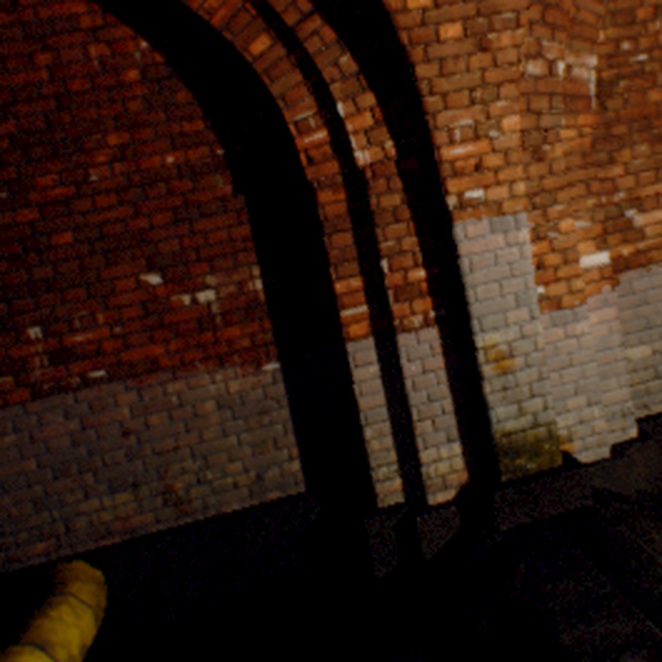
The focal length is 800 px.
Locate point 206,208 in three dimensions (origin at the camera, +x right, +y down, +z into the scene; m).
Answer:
(-0.80, -0.82, 5.21)

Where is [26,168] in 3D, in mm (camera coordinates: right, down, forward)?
(-1874, -1030, 5005)

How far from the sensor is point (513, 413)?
477cm

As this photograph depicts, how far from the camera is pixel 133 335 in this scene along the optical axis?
5.30 metres

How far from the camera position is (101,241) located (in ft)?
16.9

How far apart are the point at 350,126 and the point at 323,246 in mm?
765

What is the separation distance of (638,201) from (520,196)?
1333mm

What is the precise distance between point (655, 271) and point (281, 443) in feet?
9.39

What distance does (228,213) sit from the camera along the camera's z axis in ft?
17.2

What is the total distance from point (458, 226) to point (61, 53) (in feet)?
8.76

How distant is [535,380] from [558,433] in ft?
1.72

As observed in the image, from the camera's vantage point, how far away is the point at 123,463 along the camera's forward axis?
545 centimetres

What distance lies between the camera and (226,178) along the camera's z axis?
519 cm

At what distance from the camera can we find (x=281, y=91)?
15.0 ft

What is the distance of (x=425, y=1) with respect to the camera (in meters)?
4.02

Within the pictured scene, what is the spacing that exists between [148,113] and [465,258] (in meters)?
2.22

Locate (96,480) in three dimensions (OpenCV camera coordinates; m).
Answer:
(-1.51, 0.94, 5.44)

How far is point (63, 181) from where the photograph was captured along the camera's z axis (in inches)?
199
